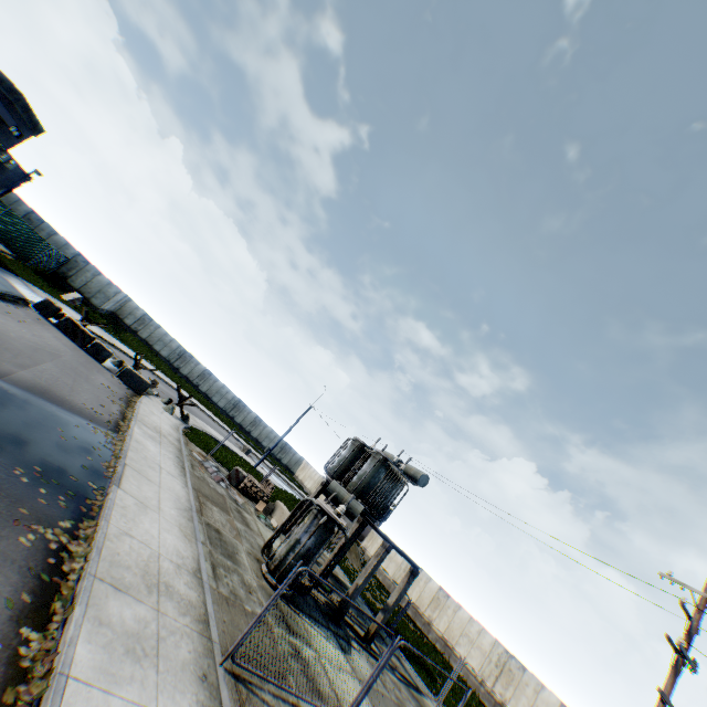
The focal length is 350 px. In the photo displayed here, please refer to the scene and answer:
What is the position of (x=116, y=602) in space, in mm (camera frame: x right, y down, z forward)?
(-3946, 4148, 5887)

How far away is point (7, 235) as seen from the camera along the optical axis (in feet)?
91.1

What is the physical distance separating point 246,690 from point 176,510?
18.7ft

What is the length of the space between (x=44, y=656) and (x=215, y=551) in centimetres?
654

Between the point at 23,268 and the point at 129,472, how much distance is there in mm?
24677

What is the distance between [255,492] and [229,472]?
83.9 inches

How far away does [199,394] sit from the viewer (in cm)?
4738

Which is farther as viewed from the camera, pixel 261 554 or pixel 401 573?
pixel 401 573

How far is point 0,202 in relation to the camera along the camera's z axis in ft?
90.0

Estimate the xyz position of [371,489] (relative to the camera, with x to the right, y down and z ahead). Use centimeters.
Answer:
(96, 718, 1859)

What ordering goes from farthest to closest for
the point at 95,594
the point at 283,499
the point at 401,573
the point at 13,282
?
the point at 401,573 > the point at 283,499 > the point at 13,282 > the point at 95,594

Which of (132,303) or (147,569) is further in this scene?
(132,303)

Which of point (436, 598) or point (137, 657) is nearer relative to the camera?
point (137, 657)

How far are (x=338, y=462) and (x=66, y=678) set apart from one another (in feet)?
55.5

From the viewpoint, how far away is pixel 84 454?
9.80m

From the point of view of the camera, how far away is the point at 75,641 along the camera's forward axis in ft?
15.6

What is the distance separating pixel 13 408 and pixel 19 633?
6576 millimetres

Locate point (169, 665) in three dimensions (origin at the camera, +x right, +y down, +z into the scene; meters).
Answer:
(-2.94, 4.99, 5.65)

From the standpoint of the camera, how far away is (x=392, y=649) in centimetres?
852

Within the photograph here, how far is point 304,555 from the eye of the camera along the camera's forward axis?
39.9ft

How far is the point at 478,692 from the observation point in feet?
81.0

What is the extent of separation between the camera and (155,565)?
7633mm

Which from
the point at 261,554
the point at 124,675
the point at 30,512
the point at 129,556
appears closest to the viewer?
the point at 124,675
